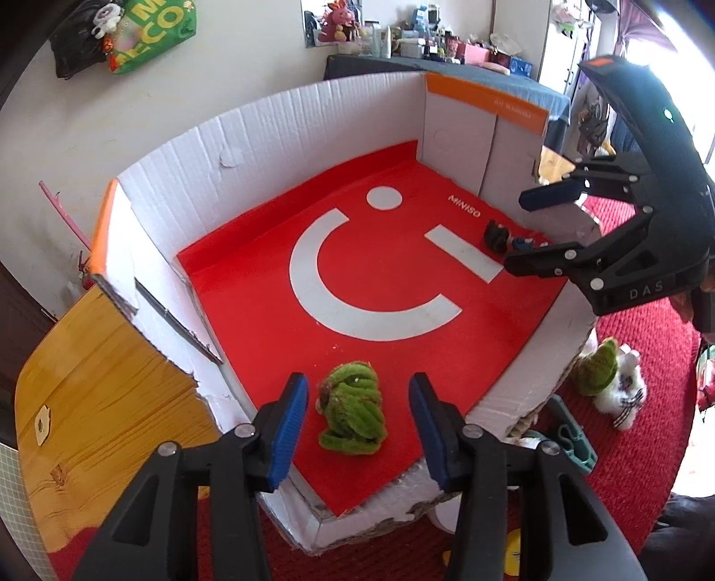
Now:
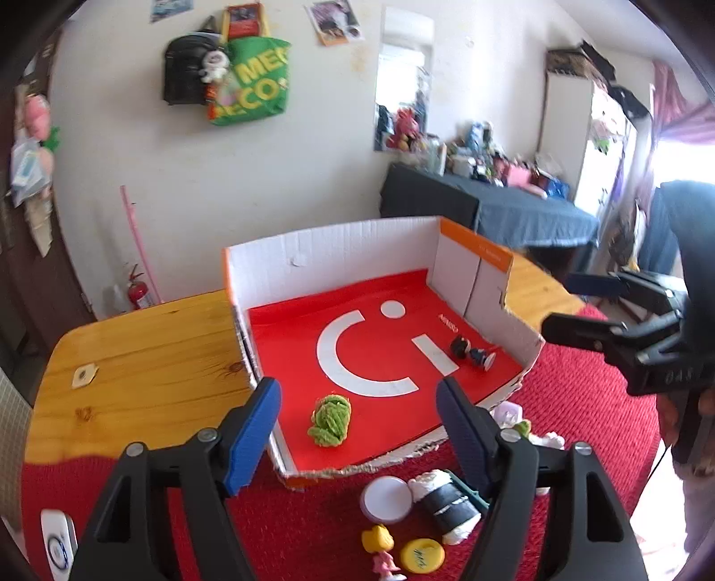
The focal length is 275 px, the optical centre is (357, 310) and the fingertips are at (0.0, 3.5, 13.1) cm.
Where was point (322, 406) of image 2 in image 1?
[332, 394]
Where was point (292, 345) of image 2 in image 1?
[254, 285]
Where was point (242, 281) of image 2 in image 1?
[155, 217]
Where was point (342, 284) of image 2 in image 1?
[305, 176]
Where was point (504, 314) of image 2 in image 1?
[541, 189]
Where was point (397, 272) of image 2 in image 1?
[379, 148]
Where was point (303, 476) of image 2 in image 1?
[344, 543]
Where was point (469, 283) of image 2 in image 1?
[483, 151]
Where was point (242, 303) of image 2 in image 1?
[164, 250]
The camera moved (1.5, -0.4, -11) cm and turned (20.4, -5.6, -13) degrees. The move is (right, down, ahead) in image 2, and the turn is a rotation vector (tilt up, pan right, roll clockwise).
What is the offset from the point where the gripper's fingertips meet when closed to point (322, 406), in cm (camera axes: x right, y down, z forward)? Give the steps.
In image 1: (332, 394)
Lens distortion: small
Without the rotation = (332, 394) rotated by (-20.4, 5.6, 13) degrees = (323, 511)
Disparity in y = 511 - 406 = 105 px
Pixels from centre = 511 - 310 = 201 px
Depth = (focal length · move down - pixels from centre · move ahead) / disparity = (275 · (-0.4) - 201 · (-11)) / 105 = (-110 - (-2211)) / 105 = 2101 / 105 = 20.0 cm
Right of the camera ≈ -2.7 cm
Down from the camera ≈ 7.3 cm
Offset = (right, down, depth) - fingertips = (-2.7, 7.3, 20.0) - (0.0, 3.5, 13.1) = (-2.7, 3.8, 6.9) cm
Between the fingers? no
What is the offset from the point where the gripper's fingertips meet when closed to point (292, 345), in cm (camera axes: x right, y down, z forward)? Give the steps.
In image 1: (254, 285)
Lens distortion: too large to triangulate
Estimated depth ≈ 29.8 cm
Right of the camera ≈ -7.3 cm
Down from the camera ≈ 3.9 cm
Offset = (right, down, depth) - fingertips = (-7.3, 3.9, 29.8) - (0.0, 3.5, 13.1) = (-7.3, 0.4, 16.7) cm
Between the fingers? no
